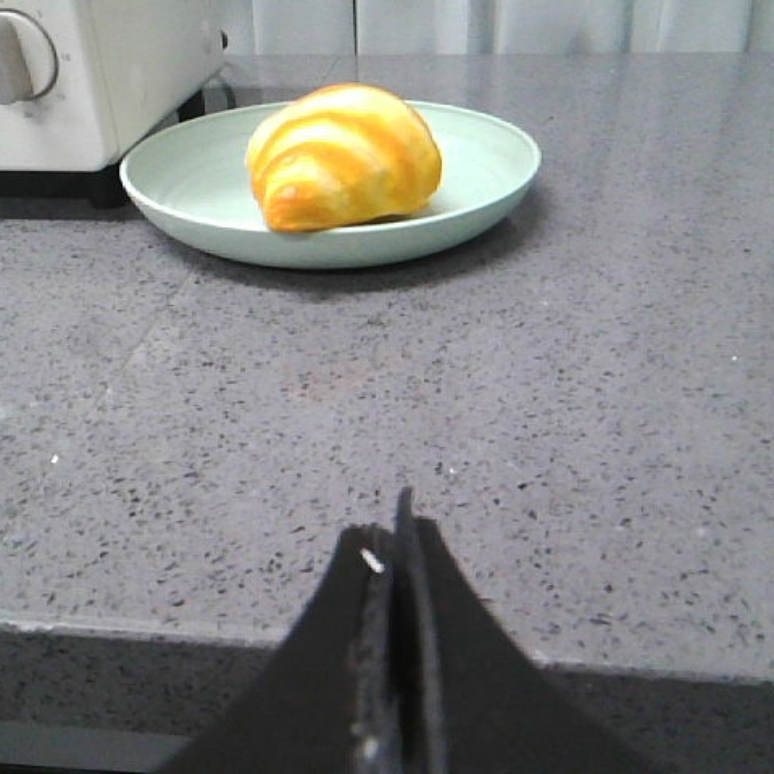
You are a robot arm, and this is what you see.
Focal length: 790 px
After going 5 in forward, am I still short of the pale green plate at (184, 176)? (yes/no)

yes

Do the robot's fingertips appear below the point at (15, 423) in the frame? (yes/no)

Yes.

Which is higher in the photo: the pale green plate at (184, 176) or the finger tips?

In the photo, the pale green plate at (184, 176) appears higher than the finger tips.

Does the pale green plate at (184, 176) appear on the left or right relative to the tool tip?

I'm going with left.

